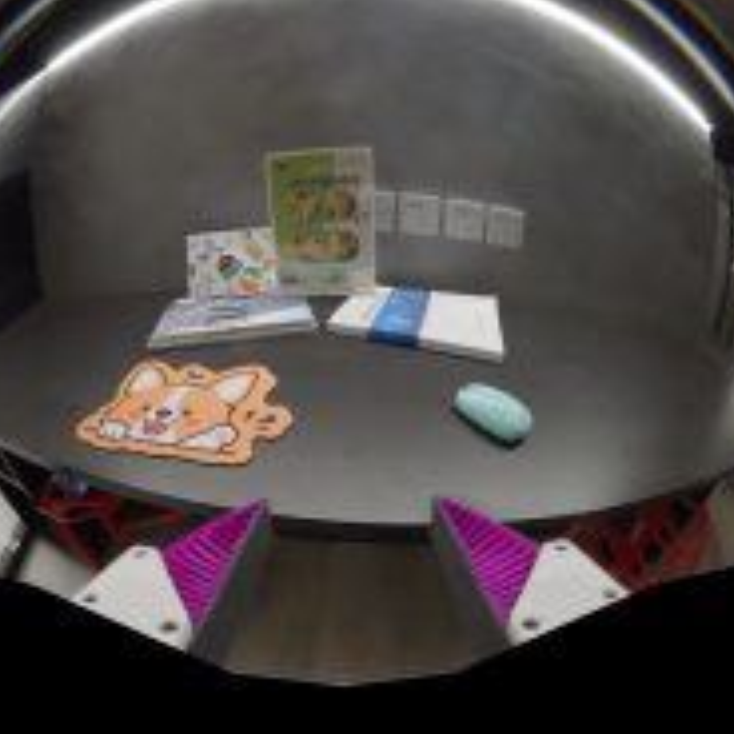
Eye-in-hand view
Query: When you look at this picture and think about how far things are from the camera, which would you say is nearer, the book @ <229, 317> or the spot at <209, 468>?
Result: the spot at <209, 468>
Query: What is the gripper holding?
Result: The gripper isn't holding anything.
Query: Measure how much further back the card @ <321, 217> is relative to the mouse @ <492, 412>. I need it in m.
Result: around 0.262 m
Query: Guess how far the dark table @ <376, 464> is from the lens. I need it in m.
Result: around 0.345 m
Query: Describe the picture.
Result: An open two-jawed gripper faces a dark table with a teal mouse, an orange dog-shaped mat, and some books and cards near a grey wall.
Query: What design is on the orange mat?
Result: A cartoon dog face
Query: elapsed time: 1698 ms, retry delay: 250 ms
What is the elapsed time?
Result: The elapsed time is 1698 ms.
